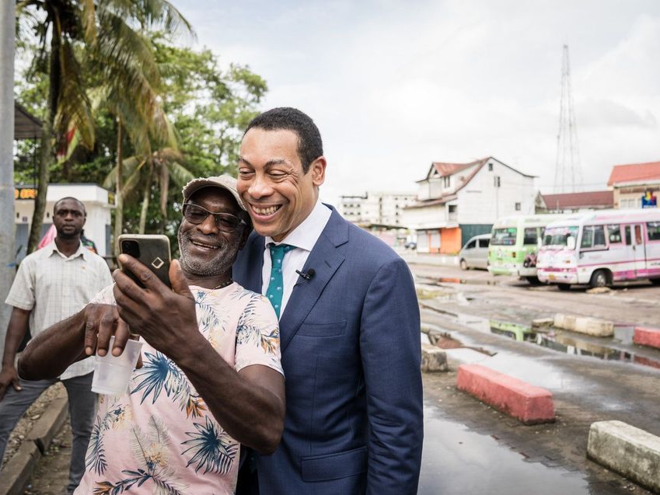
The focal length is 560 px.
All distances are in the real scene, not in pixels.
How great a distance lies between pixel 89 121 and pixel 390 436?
13817mm

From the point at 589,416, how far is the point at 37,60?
13.2 meters

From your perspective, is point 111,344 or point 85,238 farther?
point 85,238

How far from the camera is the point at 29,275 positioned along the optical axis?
4.06m

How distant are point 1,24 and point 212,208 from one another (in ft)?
15.3

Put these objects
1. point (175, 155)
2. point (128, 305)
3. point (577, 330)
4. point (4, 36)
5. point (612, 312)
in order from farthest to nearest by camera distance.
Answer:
point (175, 155) → point (612, 312) → point (577, 330) → point (4, 36) → point (128, 305)

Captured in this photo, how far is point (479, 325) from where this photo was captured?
12871mm

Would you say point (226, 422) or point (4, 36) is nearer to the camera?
point (226, 422)

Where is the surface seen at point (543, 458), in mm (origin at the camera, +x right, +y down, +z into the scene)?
(1866, 1846, 4952)

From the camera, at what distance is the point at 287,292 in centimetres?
214

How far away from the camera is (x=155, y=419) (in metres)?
1.79

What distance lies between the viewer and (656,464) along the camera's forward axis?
4.25m

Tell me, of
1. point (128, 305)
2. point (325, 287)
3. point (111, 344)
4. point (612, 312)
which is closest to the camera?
point (128, 305)

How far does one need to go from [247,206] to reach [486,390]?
5272 millimetres

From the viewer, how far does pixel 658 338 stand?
9.79 m

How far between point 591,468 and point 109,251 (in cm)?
2244

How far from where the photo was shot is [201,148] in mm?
30913

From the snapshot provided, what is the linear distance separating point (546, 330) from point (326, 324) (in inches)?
443

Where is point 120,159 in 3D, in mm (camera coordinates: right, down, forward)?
(-8123, -3412, 21893)

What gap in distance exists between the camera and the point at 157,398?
5.90ft

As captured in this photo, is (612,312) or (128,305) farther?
(612,312)

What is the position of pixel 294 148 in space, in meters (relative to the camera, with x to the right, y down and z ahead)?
(-0.13, -0.37, 2.08)

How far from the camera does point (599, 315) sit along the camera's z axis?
14079 mm
